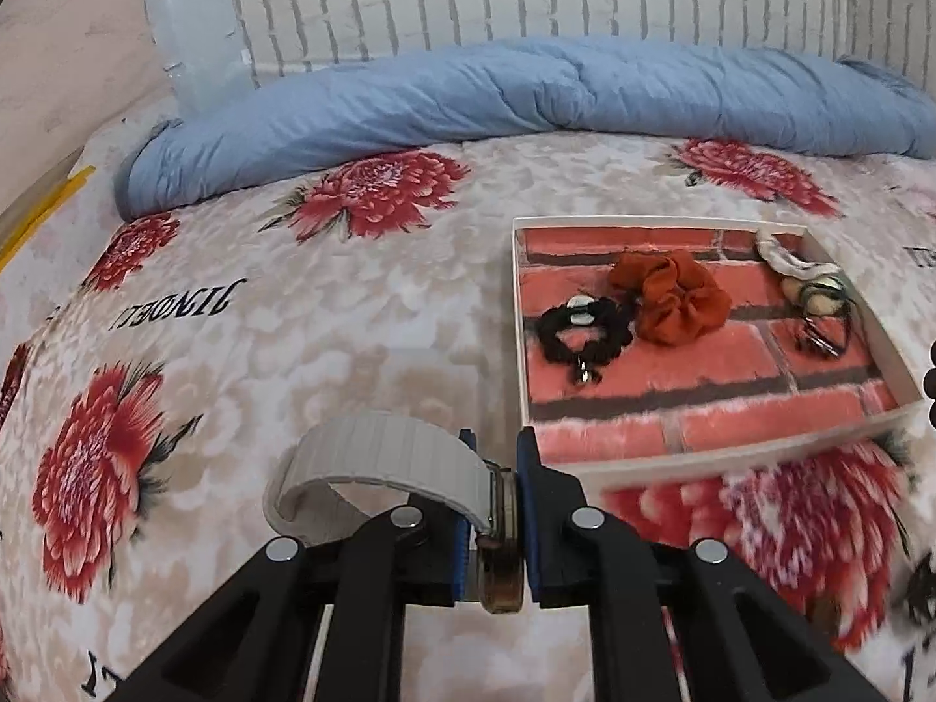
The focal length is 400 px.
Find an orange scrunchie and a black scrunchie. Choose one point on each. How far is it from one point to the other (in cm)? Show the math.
Orange scrunchie: pixel (681, 299), depth: about 27.6 cm
Black scrunchie: pixel (612, 319), depth: about 28.1 cm
Offset across the image: about 5.7 cm
Depth offset = 28.1 - 27.6 = 0.5 cm
Total distance = sqrt(offset across the image^2 + depth offset^2) = sqrt(5.7^2 + 0.5^2) = 5.7 cm
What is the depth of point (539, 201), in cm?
44.0
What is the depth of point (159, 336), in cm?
34.3
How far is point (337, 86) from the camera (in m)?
0.582
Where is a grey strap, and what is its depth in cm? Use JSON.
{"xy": [373, 449], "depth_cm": 8.4}
